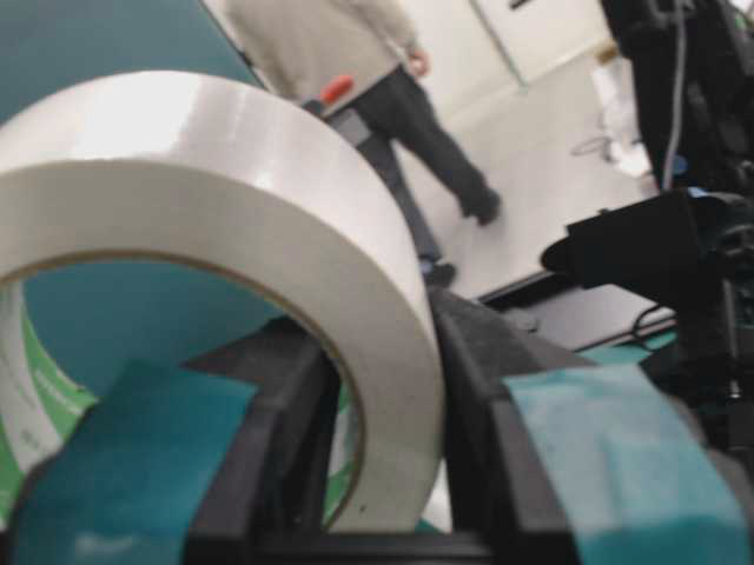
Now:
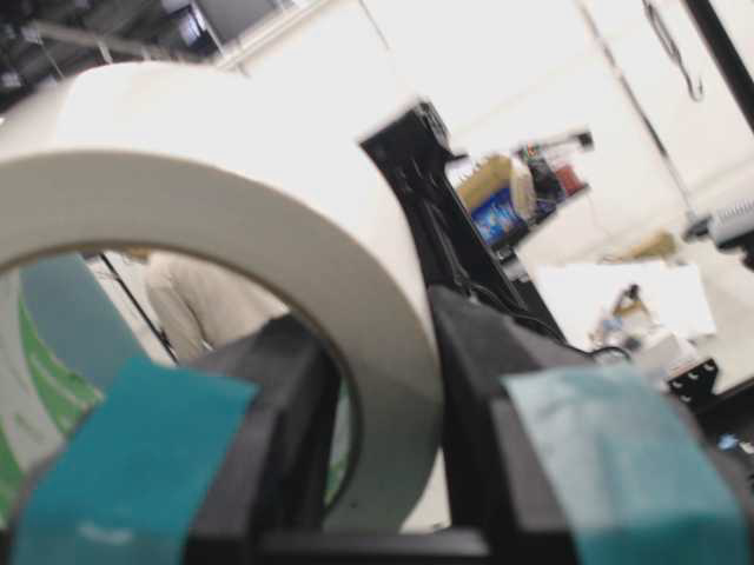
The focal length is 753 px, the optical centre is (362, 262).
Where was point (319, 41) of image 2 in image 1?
out of view
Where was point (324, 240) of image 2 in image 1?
moved
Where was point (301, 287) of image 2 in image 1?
moved
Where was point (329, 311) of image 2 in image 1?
moved
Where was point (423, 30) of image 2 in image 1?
out of view
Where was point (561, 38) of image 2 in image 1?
out of view
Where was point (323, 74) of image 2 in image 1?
out of view
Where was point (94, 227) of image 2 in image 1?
moved
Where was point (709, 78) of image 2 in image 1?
out of view
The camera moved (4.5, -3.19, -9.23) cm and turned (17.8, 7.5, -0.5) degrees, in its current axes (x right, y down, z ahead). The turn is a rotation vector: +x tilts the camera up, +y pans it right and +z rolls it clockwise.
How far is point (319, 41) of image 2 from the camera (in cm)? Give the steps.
Match in image 1: out of view, so can't triangulate
Depth by eye ≈ 211.5 cm
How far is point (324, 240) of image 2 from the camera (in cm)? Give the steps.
Match in image 1: it moved, so can't triangulate
Depth by eye ≈ 10.5 cm
